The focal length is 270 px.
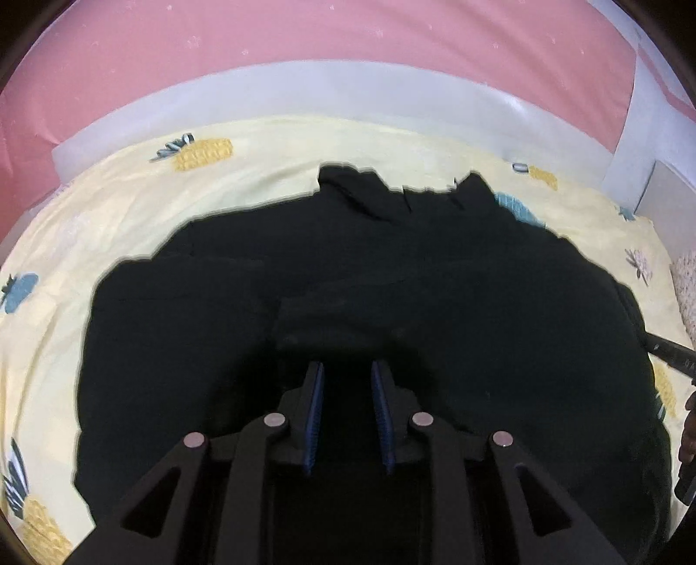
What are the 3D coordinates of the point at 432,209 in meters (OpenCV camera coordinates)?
(0.086, -0.088, 0.242)

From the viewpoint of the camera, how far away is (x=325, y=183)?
262 mm

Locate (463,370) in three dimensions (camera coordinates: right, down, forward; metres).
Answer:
(0.062, 0.037, 0.126)

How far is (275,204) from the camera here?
232 millimetres

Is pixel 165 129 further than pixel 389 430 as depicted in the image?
Yes

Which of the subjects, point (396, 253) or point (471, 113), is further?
point (471, 113)

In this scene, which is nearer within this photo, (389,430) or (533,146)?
(389,430)

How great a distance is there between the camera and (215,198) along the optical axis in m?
0.30

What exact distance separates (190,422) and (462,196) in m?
0.30

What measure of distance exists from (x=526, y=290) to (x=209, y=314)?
0.20 meters

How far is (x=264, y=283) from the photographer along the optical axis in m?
0.15

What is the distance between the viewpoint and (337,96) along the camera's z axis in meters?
0.41

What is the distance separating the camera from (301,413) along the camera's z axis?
82mm

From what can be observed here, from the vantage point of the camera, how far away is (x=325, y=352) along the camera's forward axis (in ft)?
0.40

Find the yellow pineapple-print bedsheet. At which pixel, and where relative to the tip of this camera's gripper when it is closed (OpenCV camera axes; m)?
(270,144), offset (-0.124, -0.296, 0.254)

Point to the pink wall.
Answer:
(305, 44)

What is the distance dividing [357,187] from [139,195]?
0.34 metres

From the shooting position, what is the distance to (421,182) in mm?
353

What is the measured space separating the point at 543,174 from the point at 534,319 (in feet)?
1.97
